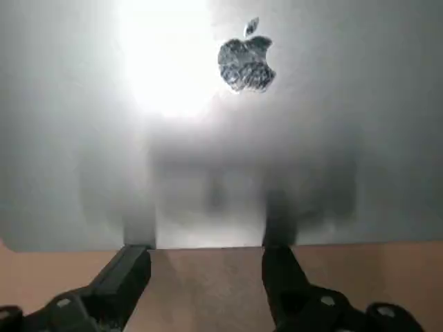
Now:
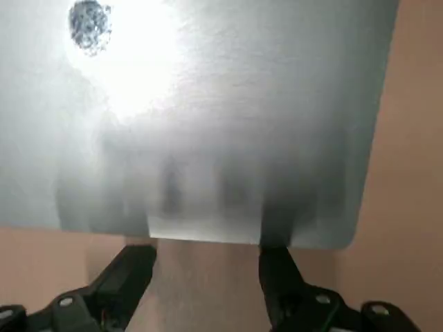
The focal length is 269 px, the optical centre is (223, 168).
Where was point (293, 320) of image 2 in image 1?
on the gripper
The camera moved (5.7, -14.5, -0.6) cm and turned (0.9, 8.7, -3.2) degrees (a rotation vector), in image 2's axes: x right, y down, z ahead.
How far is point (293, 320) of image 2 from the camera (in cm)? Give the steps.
In image 1: it moves with the camera, so can't triangulate
Depth by eye ≈ 7.9 cm
